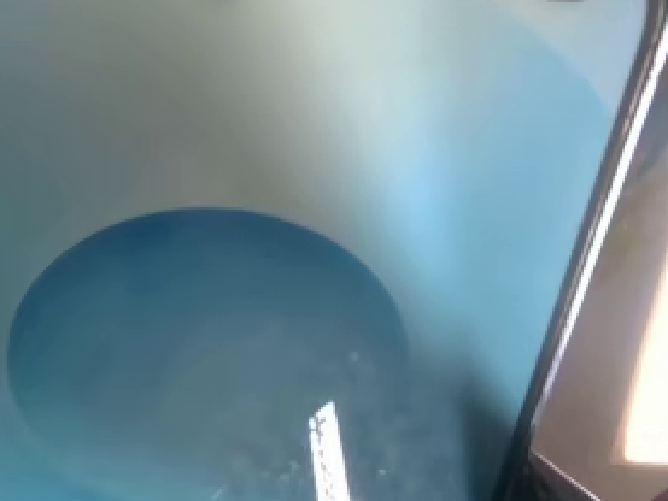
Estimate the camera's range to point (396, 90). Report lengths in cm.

about 6.8 cm

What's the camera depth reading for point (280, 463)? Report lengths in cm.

about 8.8 cm

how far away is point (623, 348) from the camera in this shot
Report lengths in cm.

about 292.5 cm

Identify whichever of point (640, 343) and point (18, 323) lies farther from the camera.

point (640, 343)

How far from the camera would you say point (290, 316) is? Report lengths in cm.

about 7.8 cm

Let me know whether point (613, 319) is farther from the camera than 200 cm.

yes

